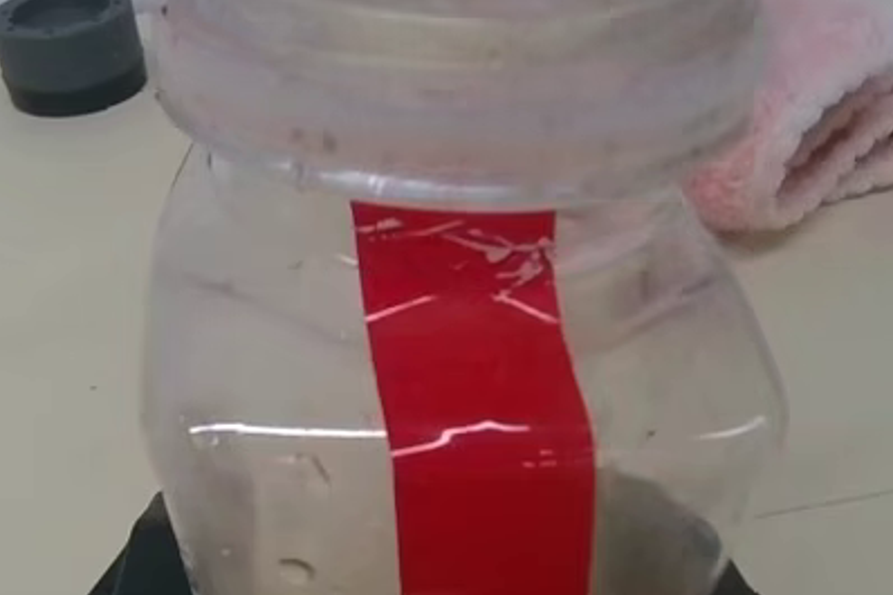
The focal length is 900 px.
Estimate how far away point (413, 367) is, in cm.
6.2
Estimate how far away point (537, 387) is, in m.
0.06
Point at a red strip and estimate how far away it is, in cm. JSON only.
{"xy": [490, 434], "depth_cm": 5.8}
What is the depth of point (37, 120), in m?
0.38
